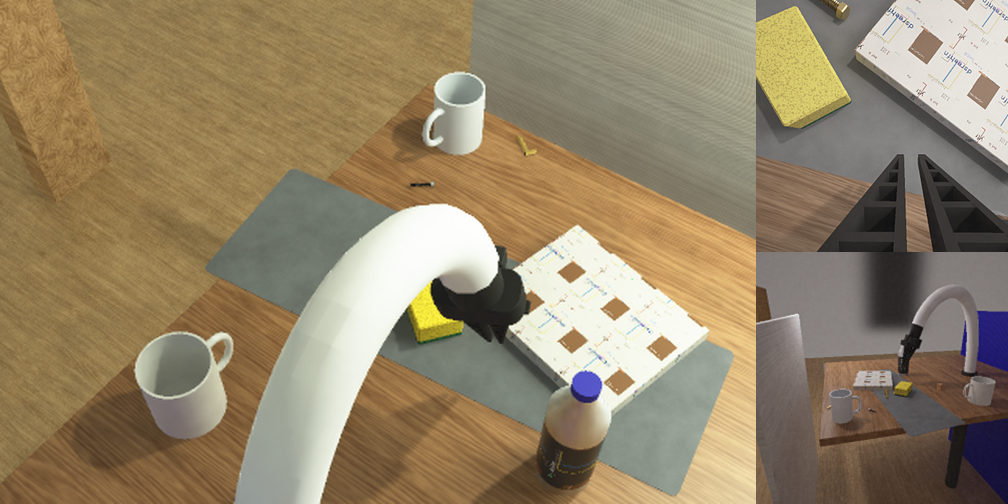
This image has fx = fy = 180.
the sponge near (791, 68) to the box near (980, 71) dist: 18.3 centimeters
the sponge near (791, 68) distance to camera: 16.6 centimeters
pixel (837, 54) distance from viewpoint: 20.8 centimeters
